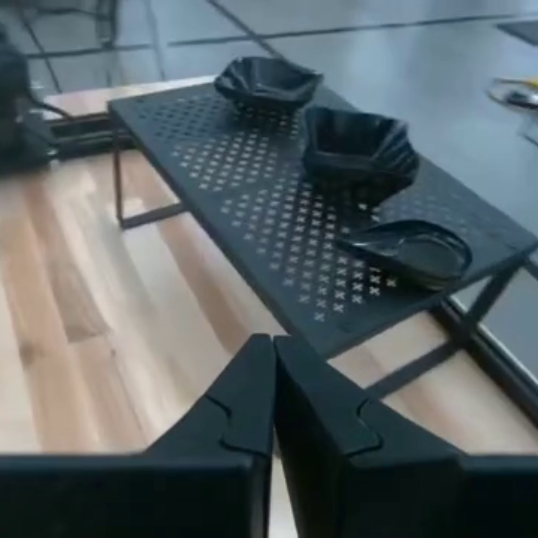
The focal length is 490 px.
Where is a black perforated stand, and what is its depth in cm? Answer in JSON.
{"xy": [223, 150], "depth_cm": 42.9}
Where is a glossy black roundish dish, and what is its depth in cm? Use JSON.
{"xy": [263, 82], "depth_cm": 48.2}
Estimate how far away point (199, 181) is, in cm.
39.3
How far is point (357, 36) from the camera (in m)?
3.62
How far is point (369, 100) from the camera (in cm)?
289.3
